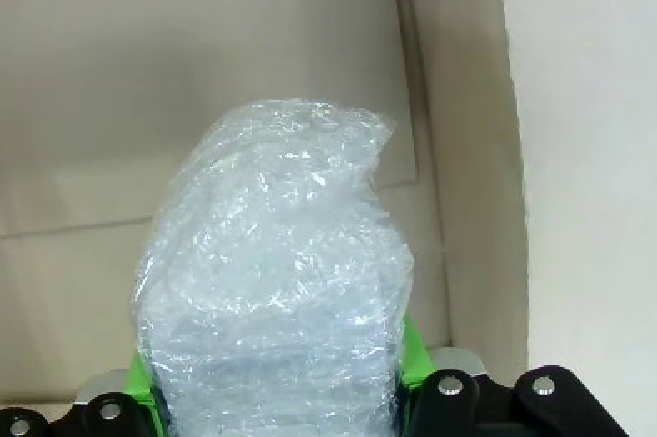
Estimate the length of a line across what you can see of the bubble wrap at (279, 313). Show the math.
Actual span ≈ 5.1 cm
Edge pixels: (134, 313), (402, 313)
Apparent span = 402 - 134 = 268 px
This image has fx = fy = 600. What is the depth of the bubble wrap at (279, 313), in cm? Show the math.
Distance from the camera = focal length · actual span / apparent span = 600 · 5.1 / 268 = 11.4 cm
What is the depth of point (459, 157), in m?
0.21
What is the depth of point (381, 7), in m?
0.24
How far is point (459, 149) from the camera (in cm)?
20.7
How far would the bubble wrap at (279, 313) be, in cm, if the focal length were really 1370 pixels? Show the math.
Distance from the camera = focal length · actual span / apparent span = 1370 · 5.1 / 268 = 26.1 cm
